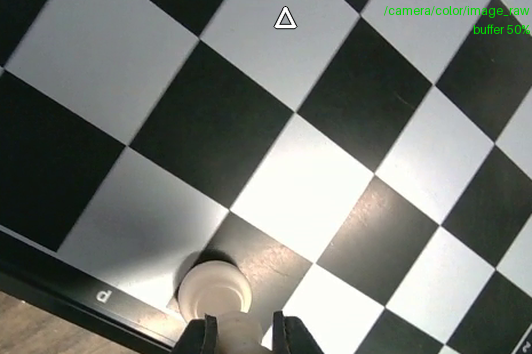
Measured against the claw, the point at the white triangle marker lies right.
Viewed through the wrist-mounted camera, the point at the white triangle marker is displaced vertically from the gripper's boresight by 6 cm up.
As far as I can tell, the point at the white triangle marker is 11 cm from the camera.
